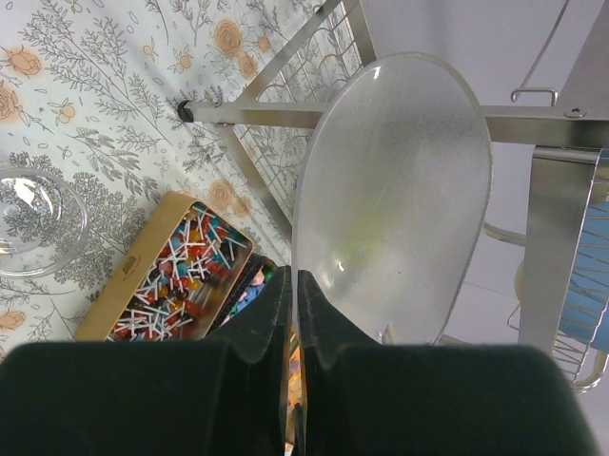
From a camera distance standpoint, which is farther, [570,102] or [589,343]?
[589,343]

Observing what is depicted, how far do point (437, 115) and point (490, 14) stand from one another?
49.1 centimetres

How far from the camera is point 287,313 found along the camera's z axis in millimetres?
97

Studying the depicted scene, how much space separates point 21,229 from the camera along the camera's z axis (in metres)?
0.320

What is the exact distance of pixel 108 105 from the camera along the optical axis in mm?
348

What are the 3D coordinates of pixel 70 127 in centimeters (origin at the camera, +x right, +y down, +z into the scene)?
(-20.2, -9.2, 32.9)

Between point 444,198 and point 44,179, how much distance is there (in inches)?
12.88

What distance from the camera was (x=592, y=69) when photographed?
22.5 centimetres

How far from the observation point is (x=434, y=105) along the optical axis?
163mm

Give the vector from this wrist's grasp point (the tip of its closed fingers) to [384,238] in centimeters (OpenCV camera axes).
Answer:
(4.3, -1.4, 2.6)

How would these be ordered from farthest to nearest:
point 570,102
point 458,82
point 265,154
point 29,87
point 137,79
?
point 265,154 > point 137,79 > point 29,87 > point 570,102 > point 458,82

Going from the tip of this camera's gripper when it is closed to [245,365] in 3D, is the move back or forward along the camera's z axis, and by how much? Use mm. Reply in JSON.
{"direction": "back", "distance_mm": 108}

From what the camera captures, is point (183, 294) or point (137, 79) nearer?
point (137, 79)

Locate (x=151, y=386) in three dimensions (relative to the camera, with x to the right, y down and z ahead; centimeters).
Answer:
(-1.2, 1.3, 3.1)

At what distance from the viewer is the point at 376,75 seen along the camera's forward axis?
0.145 metres

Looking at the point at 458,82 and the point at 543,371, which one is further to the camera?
the point at 458,82

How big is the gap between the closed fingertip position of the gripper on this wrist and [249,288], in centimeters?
34.9

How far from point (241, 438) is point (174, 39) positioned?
16.47 inches

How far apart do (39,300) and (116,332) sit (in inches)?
3.20

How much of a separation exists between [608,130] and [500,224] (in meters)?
0.713

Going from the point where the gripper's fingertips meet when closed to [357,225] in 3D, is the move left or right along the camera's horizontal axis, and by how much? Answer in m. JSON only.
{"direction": "right", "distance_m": 0.028}

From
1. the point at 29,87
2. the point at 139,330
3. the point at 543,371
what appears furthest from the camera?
the point at 139,330

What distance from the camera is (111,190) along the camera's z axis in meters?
0.369

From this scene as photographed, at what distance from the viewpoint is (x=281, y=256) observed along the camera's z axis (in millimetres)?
593

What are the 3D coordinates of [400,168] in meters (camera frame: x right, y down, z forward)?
(0.046, -0.028, 0.168)

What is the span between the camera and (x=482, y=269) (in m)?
0.996

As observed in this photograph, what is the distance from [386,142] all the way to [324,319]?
0.319ft
